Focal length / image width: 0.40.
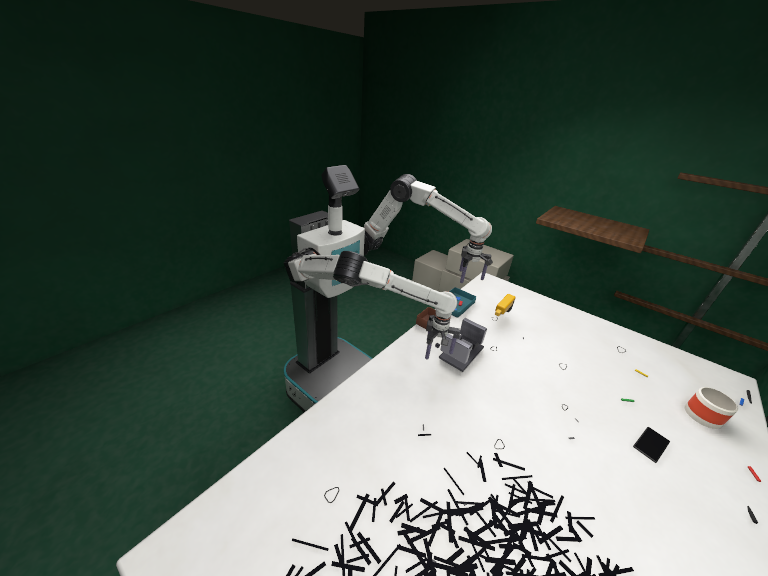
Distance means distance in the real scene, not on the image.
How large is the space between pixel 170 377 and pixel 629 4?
3894mm

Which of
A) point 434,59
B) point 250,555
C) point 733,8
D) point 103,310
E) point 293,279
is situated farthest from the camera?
point 434,59

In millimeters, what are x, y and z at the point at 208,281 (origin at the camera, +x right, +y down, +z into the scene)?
(-1646, -61, 3045)

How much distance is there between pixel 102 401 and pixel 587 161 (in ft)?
12.437

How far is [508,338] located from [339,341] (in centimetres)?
114.9

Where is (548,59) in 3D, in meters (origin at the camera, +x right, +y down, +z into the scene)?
(1.228, -1.705, 2.424)

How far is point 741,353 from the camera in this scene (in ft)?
7.714

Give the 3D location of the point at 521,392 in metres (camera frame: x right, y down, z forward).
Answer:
(0.594, 0.452, 1.404)

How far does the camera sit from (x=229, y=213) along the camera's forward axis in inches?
115.90

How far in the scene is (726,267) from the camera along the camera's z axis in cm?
209.4

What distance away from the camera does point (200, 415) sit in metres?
2.031

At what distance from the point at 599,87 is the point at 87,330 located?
163.29 inches

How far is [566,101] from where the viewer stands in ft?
8.036

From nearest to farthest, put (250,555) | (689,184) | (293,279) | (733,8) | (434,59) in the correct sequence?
(250,555) → (293,279) → (733,8) → (689,184) → (434,59)

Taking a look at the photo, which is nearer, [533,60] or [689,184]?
[689,184]

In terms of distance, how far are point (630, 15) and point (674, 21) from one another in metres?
0.248

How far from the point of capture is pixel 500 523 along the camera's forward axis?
0.970m

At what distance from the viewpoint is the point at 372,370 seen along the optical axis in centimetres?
145.0

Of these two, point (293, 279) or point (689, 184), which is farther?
point (689, 184)

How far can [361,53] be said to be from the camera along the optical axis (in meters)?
3.363

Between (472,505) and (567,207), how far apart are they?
250.9 cm

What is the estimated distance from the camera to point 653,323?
8.631ft

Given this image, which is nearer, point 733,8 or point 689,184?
point 733,8
